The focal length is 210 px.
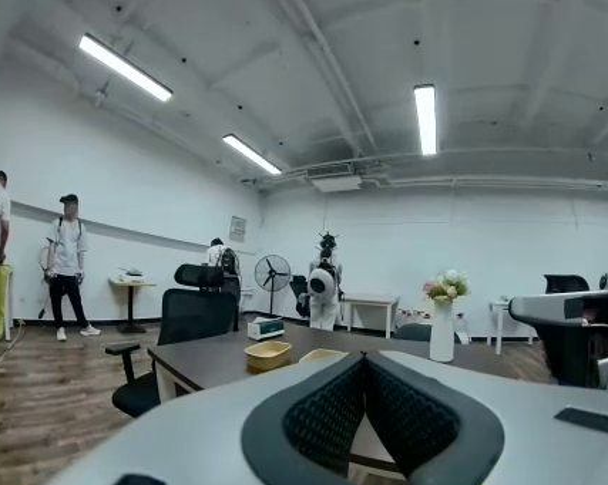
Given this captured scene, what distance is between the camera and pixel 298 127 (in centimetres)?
338.9

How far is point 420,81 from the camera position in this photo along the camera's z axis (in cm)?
214.1

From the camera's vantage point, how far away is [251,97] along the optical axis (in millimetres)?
2818

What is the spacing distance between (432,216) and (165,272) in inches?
184.91

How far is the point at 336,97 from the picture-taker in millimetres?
2634

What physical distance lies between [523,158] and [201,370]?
15.656ft

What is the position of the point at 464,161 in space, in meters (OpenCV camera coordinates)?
(2.743, -1.488, 2.963)

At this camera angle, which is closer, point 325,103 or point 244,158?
point 325,103

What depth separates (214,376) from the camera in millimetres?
570

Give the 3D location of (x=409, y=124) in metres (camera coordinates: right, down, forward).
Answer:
(1.604, -1.946, 2.930)

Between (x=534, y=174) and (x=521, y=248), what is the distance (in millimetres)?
1346

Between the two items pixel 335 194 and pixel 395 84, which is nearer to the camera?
pixel 395 84

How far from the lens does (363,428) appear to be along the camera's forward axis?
0.349m

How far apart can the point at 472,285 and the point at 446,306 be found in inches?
118.08

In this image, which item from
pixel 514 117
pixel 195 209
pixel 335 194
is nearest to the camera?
pixel 514 117

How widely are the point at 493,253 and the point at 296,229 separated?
12.692ft

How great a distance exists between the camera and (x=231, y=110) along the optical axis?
3022mm

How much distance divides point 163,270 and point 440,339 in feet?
13.325

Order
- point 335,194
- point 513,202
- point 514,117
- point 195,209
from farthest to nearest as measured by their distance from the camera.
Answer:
point 335,194 → point 195,209 → point 513,202 → point 514,117

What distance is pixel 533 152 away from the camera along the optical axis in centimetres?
225.6

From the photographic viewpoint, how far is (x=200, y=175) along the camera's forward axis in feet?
13.134

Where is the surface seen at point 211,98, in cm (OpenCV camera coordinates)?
(-137.0, -196.8, 271.1)

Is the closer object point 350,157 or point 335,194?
point 350,157
